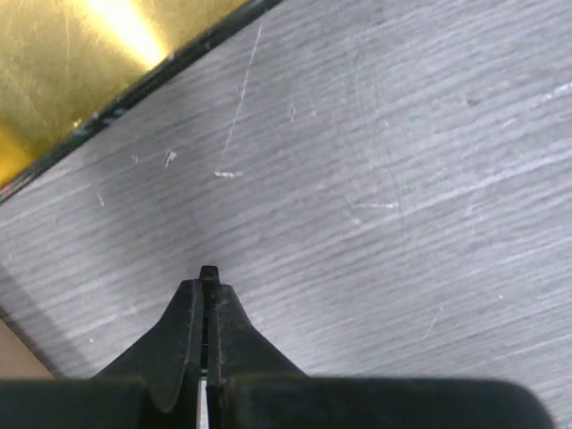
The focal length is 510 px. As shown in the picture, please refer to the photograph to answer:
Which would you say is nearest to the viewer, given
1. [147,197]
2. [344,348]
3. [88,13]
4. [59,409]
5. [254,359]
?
[59,409]

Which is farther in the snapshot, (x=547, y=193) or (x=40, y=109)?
(x=547, y=193)

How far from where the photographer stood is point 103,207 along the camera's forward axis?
0.15m

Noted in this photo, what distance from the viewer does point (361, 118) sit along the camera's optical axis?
15.5 centimetres

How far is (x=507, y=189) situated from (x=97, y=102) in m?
0.13

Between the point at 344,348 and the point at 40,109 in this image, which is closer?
the point at 40,109

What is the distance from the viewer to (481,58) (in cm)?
15.3

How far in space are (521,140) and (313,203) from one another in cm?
6.3

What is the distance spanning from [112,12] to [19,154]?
0.163ft

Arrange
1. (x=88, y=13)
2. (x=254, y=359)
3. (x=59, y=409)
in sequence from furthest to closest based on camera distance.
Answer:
(x=88, y=13) → (x=254, y=359) → (x=59, y=409)

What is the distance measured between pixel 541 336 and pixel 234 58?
140mm

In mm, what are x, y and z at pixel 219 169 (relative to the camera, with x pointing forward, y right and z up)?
(155, -21, 14)

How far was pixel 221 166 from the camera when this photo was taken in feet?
0.51

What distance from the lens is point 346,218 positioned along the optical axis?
0.541 ft

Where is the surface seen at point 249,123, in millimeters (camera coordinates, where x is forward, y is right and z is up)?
(151, -11, 27)

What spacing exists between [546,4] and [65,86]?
13.4 cm

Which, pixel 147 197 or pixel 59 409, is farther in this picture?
pixel 147 197

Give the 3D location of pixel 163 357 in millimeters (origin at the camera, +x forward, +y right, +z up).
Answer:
(84, -21, -24)

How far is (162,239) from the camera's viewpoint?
16.0 centimetres

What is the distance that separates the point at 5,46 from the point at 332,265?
118 mm

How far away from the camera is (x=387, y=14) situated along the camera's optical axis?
0.15m

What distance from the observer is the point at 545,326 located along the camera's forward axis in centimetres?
18.6

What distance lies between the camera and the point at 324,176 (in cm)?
15.9
